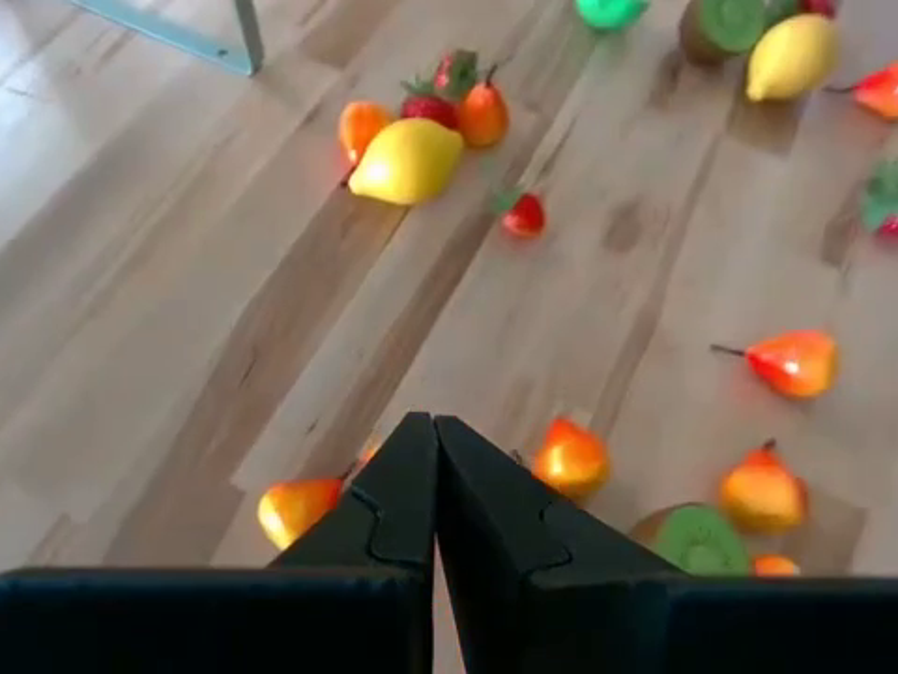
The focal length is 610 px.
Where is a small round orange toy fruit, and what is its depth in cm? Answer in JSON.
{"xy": [363, 120], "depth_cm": 32.9}
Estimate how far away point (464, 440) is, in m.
0.091
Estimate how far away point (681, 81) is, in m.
0.381
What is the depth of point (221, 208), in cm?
33.4
